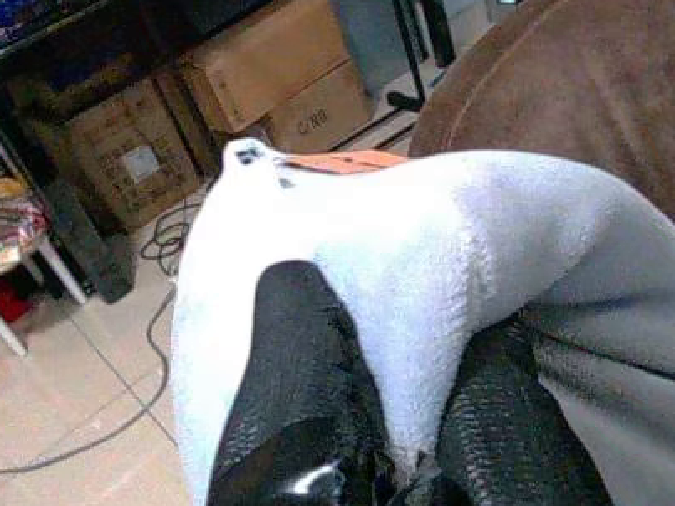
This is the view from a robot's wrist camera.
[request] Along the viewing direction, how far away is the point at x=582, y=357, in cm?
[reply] Roughly 10.9 centimeters from the viewpoint.
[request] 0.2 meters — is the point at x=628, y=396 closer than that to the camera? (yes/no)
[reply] yes
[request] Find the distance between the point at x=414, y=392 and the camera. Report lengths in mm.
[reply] The depth is 65 millimeters.
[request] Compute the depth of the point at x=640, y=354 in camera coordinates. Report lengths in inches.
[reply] It's 4.2 inches away.
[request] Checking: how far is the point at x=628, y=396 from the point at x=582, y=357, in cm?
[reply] That's roughly 0.9 centimeters.
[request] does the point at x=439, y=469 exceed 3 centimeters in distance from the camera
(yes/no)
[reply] yes
